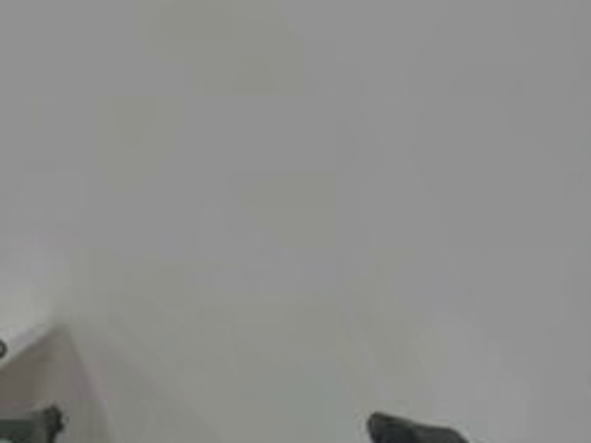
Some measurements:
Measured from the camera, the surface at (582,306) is 72.6 centimeters away.
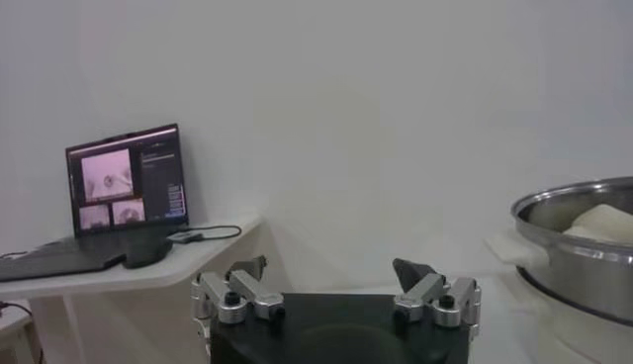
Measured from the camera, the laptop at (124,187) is 81.6 centimeters away.
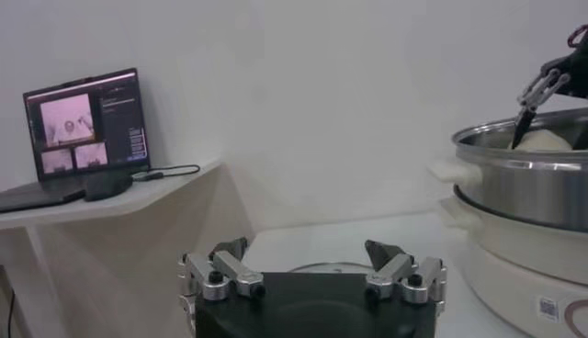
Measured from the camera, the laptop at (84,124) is 77.1 centimeters away.
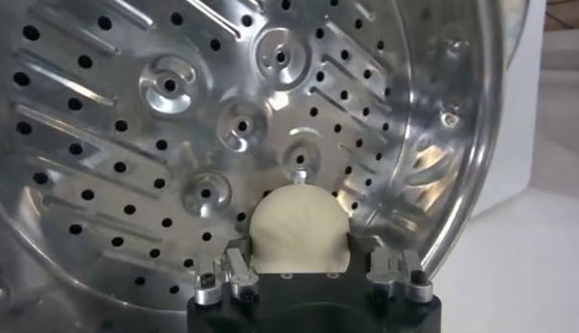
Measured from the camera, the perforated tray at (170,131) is 19.5 centimeters away.
